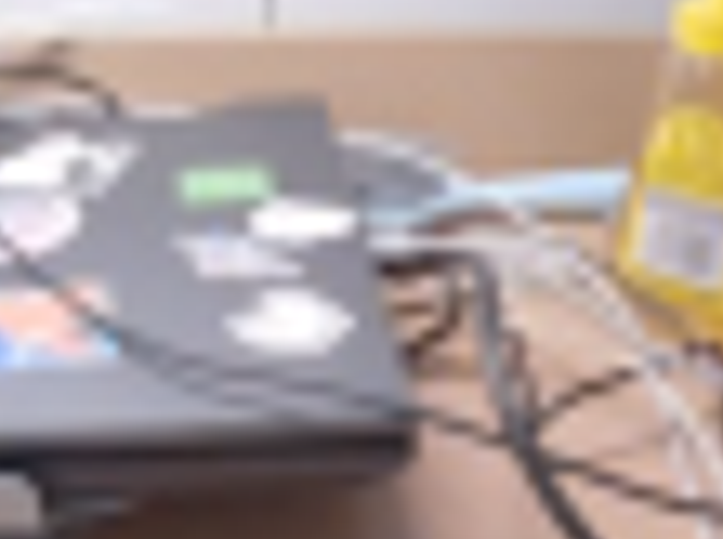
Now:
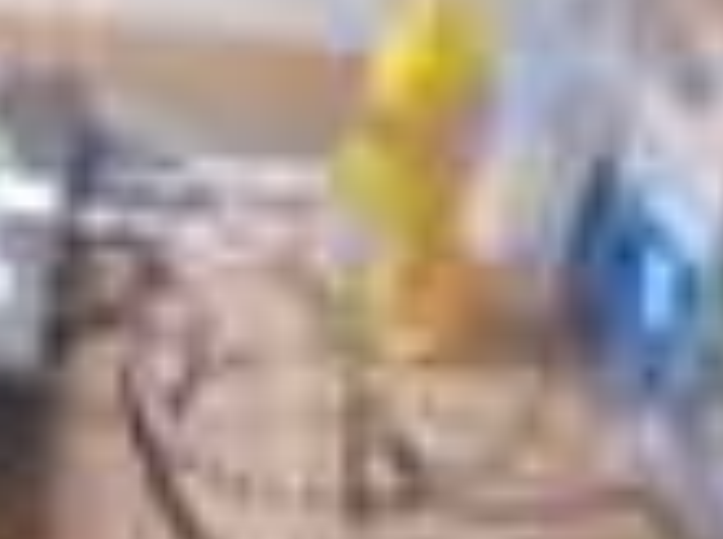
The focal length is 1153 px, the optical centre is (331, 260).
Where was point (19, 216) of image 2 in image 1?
[313, 244]
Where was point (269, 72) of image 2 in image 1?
[514, 71]
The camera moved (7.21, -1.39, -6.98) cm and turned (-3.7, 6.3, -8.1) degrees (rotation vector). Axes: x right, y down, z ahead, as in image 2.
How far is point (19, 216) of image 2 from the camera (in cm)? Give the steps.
Same point in image 1: (313, 244)
Lens distortion: too large to triangulate
Depth ≈ 40.1 cm
